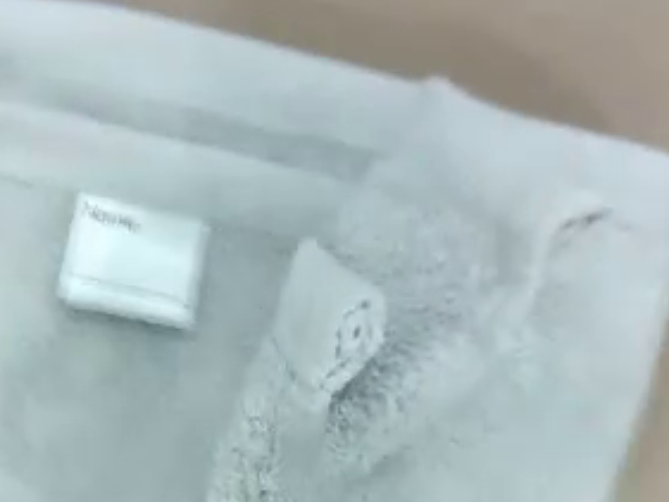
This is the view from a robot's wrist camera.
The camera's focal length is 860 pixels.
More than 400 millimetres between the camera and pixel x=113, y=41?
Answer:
No.
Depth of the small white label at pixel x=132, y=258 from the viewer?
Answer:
Approx. 202 millimetres.
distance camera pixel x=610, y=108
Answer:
Approx. 230 millimetres.
